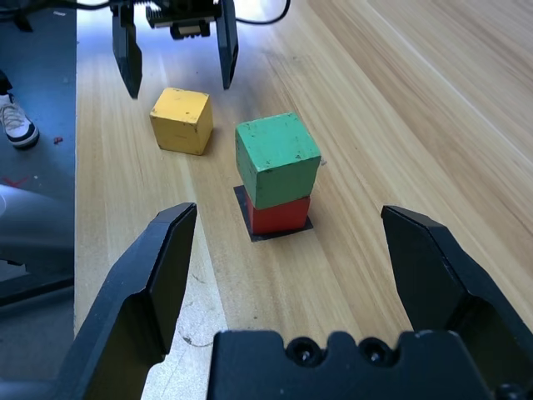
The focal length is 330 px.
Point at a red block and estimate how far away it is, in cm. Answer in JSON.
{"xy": [279, 217], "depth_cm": 22.8}
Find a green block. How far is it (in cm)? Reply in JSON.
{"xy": [279, 159], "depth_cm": 18.8}
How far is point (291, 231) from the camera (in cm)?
24.4
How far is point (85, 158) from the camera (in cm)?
27.3
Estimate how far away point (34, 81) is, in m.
1.492
